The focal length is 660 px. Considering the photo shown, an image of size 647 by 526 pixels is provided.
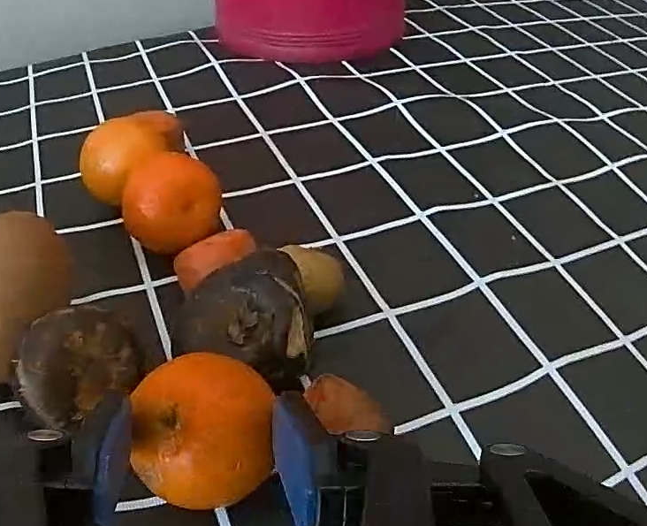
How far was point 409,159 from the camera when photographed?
0.316 meters

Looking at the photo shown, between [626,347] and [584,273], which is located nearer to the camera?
[626,347]

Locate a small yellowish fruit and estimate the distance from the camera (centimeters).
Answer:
(317, 272), 22.3 centimeters

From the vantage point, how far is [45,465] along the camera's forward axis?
0.303 ft

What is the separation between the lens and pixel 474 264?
0.257m

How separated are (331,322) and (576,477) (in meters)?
0.147

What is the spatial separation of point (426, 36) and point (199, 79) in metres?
0.164

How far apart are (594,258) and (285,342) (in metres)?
0.144

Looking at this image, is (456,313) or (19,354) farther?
(456,313)

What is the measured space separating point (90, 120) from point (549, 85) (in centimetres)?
27.7

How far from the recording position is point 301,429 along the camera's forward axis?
4.67 inches

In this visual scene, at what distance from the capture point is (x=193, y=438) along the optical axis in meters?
0.150

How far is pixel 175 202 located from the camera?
0.242 metres

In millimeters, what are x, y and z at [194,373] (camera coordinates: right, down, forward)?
(-31, 27, 157)

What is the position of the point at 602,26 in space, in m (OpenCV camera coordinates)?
(0.232, -0.185, 0.478)

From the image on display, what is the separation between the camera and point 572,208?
287 millimetres

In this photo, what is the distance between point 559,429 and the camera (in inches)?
7.76

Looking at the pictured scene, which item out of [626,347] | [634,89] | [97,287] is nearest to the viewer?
[626,347]

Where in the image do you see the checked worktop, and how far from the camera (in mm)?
[605,213], 284 mm
